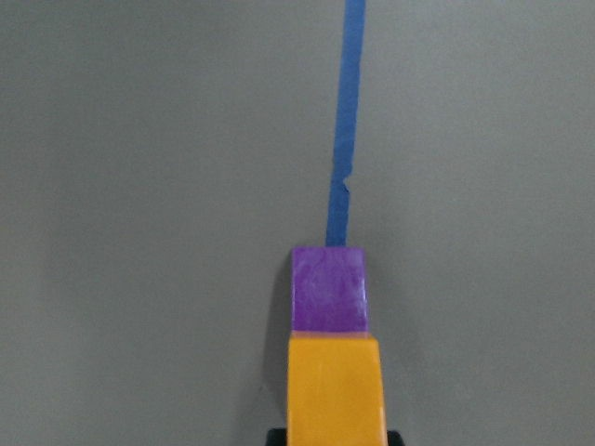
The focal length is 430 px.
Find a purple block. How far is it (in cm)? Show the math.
Position in the image: (329, 302)
Edges: (292, 289), (364, 289)
Apparent span = 364 − 292 = 72 px
Physical span ≈ 3.1 cm
Depth = focal length × physical span ÷ apparent span = 430 × 3.1 ÷ 72 = 18.5 cm
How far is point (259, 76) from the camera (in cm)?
20.6
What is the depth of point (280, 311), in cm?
20.4
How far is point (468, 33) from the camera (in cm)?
20.7
